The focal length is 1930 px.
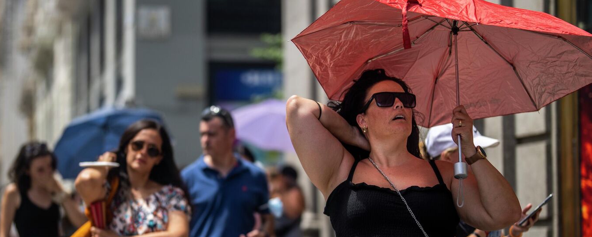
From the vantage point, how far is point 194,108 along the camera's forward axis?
141ft

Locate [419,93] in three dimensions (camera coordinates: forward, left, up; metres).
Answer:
(8.99, -0.57, 0.12)

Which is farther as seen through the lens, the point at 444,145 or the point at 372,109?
the point at 444,145

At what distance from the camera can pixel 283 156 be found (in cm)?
3975

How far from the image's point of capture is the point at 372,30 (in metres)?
8.27

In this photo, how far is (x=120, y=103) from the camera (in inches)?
1737

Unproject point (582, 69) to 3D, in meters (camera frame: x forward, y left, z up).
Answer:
(8.01, -1.19, 0.20)

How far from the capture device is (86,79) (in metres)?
59.9

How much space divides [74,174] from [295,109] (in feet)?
38.8

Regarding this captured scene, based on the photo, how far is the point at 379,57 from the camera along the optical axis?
866 cm

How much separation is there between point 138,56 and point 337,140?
1371 inches

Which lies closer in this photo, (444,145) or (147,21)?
(444,145)

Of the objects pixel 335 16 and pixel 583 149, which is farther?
pixel 583 149

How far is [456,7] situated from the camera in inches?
283

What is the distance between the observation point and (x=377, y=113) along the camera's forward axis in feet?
26.0

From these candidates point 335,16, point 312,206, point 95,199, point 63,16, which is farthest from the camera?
point 63,16

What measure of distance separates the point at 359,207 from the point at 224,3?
37836mm

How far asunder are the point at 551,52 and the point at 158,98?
34831 mm

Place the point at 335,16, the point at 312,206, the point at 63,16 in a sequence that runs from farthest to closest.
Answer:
the point at 63,16
the point at 312,206
the point at 335,16

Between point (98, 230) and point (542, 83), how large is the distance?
2.98 metres

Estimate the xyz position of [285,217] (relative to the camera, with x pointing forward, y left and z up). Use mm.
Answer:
(20188, 108, -1031)

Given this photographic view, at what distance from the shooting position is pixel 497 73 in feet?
28.1

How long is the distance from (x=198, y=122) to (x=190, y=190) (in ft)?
92.5
